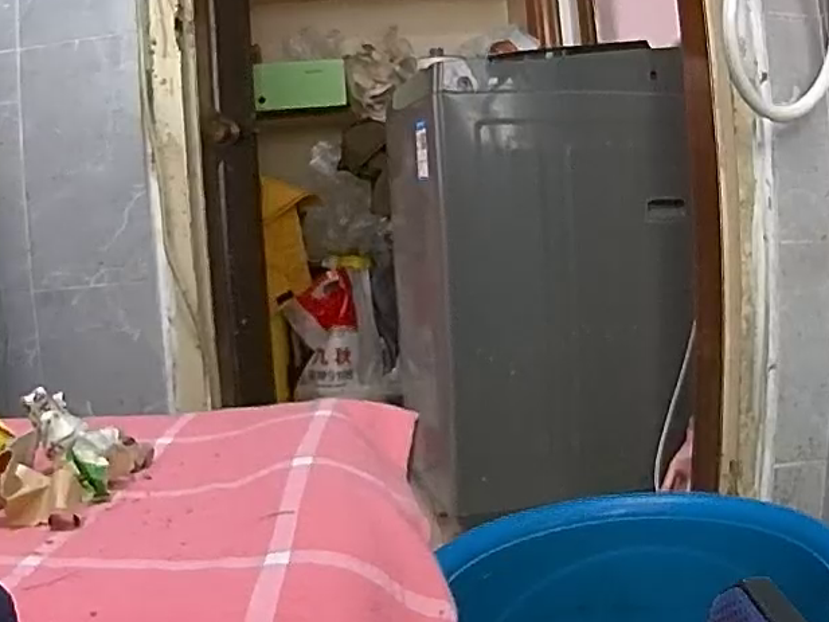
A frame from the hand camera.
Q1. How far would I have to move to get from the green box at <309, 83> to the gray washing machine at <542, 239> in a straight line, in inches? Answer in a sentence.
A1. Measured point to point, the green box at <309, 83> and the gray washing machine at <542, 239> are 36.2 in apart.

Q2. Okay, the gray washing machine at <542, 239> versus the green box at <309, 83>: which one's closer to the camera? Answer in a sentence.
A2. For the gray washing machine at <542, 239> versus the green box at <309, 83>, closer to the camera is the gray washing machine.

